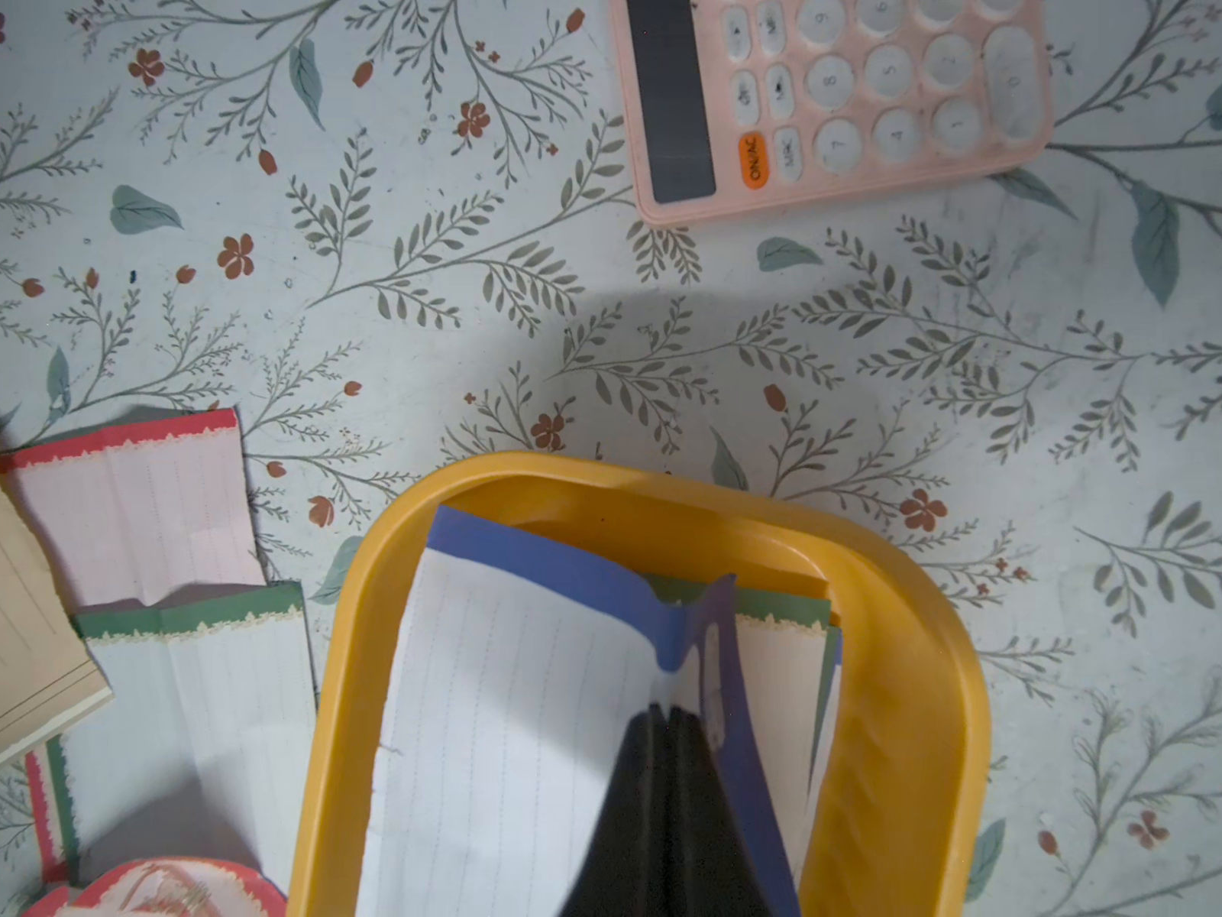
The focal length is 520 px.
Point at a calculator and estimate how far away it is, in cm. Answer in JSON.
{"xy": [787, 100], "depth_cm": 17.2}
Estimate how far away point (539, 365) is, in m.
0.197
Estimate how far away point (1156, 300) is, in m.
0.178
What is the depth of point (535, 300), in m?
0.197
